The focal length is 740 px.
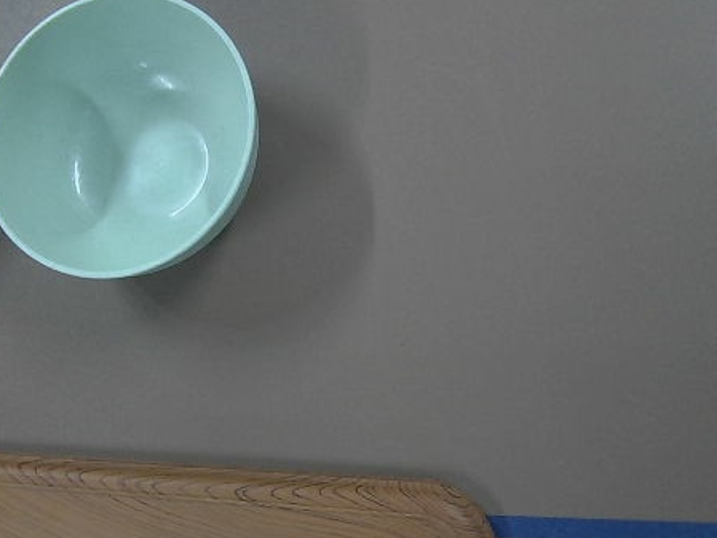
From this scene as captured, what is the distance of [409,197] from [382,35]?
85 millimetres

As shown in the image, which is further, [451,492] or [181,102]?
[181,102]

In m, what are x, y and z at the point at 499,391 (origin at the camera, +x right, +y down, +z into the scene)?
(0.064, 0.056, 0.342)

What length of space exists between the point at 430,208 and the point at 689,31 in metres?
0.144

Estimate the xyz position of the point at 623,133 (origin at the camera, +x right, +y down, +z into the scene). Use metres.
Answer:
(0.122, -0.063, 0.353)

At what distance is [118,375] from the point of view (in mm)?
372

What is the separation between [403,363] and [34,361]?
0.193 metres

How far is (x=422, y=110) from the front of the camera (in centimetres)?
37.0

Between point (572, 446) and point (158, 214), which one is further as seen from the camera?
point (158, 214)

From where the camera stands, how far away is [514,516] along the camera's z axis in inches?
13.10

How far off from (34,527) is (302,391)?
0.488ft

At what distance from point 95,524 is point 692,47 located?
1.183 feet

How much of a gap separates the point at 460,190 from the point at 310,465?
0.490 feet

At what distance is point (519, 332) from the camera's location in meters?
0.345

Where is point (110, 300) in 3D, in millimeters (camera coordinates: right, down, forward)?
(-129, 17, 379)

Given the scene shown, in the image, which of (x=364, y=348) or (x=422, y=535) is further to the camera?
(x=364, y=348)

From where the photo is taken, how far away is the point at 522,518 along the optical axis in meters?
0.332

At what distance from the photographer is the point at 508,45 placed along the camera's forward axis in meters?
0.369

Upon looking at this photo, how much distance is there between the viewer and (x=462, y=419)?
0.343 meters

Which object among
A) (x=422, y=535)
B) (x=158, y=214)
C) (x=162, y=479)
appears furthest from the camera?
(x=158, y=214)

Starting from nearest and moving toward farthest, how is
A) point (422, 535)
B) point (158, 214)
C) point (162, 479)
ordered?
point (422, 535), point (162, 479), point (158, 214)

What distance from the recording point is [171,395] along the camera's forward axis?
1.199ft

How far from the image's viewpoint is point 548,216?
0.352 m
